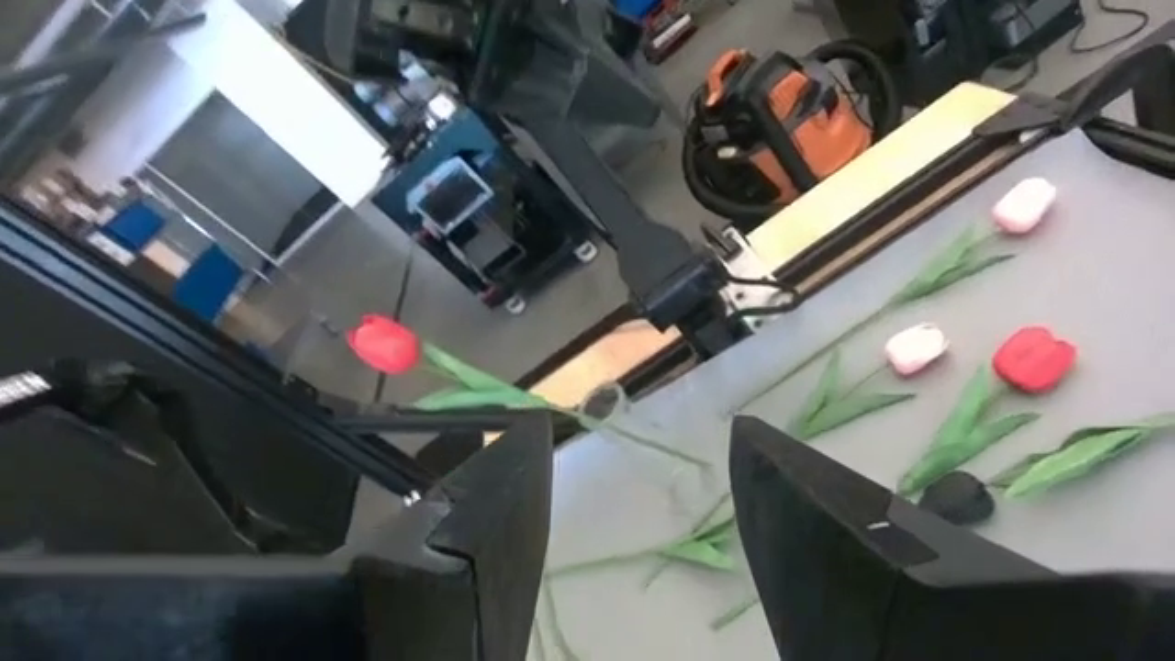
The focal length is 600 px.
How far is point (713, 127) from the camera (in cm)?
174.8
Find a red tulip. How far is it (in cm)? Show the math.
Pixel: (1034, 358)
Edge pixels: (1016, 386), (1050, 334)
Size in the image = sqrt((1050 - 1016)^2 + (386 - 334)^2) = 62 px
Physical size: about 4.3 cm
Depth = focal length * physical size / size in the image = 600 * 4.3 / 62 = 41.6 cm
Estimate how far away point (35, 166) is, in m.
3.849
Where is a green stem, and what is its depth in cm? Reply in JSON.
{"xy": [724, 621], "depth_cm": 45.6}
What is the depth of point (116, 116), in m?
4.013
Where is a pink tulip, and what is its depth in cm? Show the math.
Pixel: (915, 347)
Edge pixels: (891, 363), (940, 330)
Size in the image = sqrt((940 - 891)^2 + (363 - 330)^2) = 59 px
Physical size: about 4.5 cm
Depth = focal length * physical size / size in the image = 600 * 4.5 / 59 = 45.8 cm
